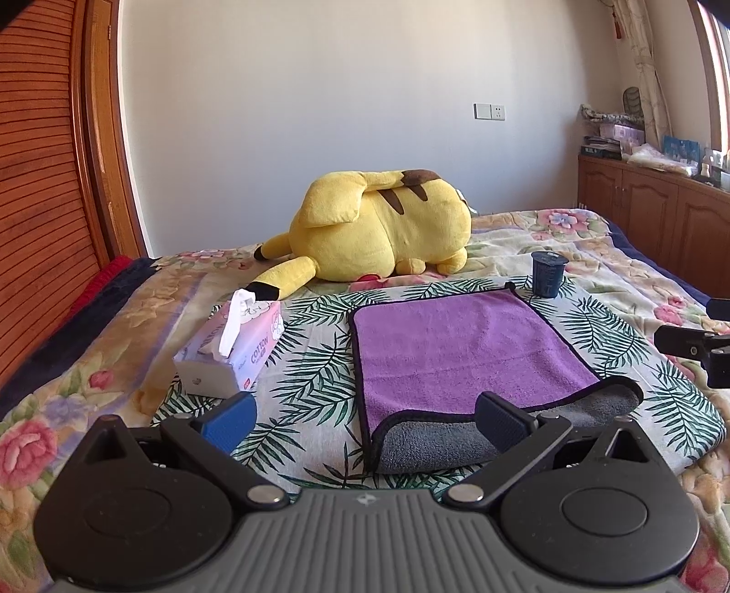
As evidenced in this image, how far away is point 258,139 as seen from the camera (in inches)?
54.97

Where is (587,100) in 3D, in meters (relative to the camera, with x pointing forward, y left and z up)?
(1.331, -1.244, 1.226)

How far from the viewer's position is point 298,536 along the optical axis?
48 mm

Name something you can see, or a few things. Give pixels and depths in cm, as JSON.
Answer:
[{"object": "bed", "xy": [589, 274], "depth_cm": 63.8}, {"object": "palm-leaf cloth", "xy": [315, 365], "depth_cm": 41.1}]

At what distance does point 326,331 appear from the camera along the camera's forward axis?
0.476 m

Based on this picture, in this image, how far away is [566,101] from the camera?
1.345 metres

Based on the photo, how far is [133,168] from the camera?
136.0 cm

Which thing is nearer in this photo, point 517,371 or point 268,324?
point 517,371

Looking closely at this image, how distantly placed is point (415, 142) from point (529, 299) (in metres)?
1.241

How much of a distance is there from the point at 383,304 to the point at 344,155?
1.205 m

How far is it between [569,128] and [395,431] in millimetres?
1951

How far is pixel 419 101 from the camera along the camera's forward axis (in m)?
1.367

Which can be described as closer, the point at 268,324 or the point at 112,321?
the point at 268,324

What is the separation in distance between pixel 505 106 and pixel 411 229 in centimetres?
130.1

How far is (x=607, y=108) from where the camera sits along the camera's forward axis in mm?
1340

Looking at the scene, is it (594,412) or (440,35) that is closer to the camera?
(594,412)

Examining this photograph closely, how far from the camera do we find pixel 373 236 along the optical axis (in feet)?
2.097

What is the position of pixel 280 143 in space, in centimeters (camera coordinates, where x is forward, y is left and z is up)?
(141.6, 41.5, 81.7)
